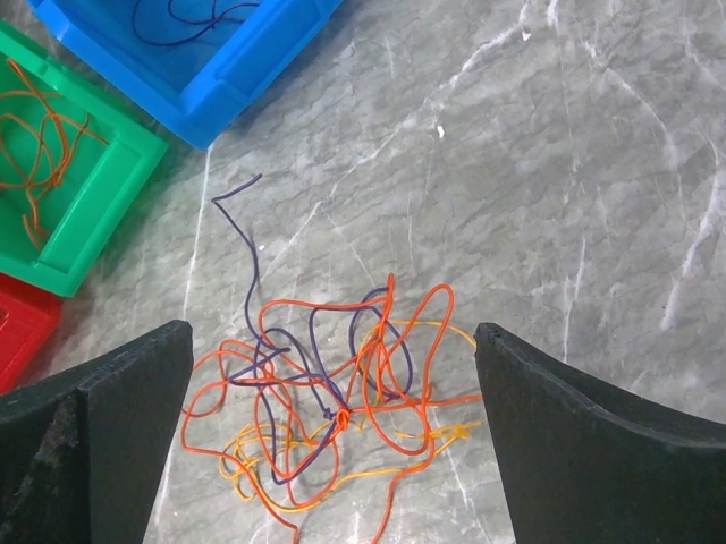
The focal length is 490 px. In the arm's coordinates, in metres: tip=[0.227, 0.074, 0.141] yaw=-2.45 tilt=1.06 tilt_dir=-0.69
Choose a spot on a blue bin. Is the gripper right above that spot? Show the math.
Blue bin: at (231, 59)
Going straight down, the gripper lands at: (417, 340)
Error right in the picture ~ -0.088 m
Error up in the picture ~ 0.154 m
Picture right, in the arm's axes = (cos(yaw), sin(yaw)) = (cos(-2.45), sin(-2.45)) = (-0.770, -0.638)
Picture up, in the arm's axes = (-sin(yaw), cos(yaw)) = (0.638, -0.770)
Move = error right * picture right + error up * picture up = -0.088 * (-0.770, -0.638) + 0.154 * (0.638, -0.770) = (0.166, -0.062) m
New position = tip + move = (0.227, 0.074) + (0.166, -0.062) = (0.393, 0.012) m
Length of the move = sqrt(0.166**2 + (-0.062)**2) = 0.177 m
Lined up (within 0.02 m)? 0.177 >= 0.02, so no
